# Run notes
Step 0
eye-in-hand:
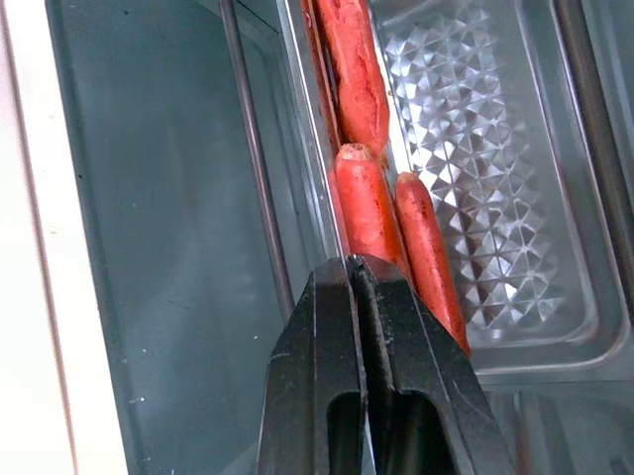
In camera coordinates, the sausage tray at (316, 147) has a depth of 112 mm.
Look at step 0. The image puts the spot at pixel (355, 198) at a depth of 107 mm.
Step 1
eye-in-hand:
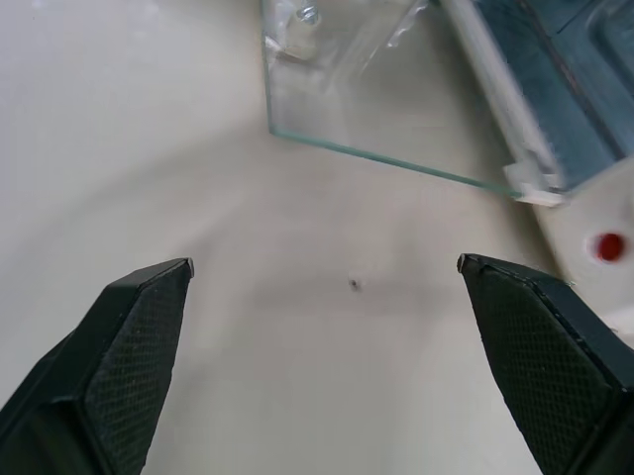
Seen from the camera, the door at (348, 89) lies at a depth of 215 mm.
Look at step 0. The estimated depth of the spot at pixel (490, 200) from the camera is 219 mm.
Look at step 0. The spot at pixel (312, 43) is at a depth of 119 mm.
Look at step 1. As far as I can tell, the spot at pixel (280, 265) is 144 mm from the camera.
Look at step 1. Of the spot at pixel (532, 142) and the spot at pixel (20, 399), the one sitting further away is the spot at pixel (532, 142).
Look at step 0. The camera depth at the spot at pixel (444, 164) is 232 mm.
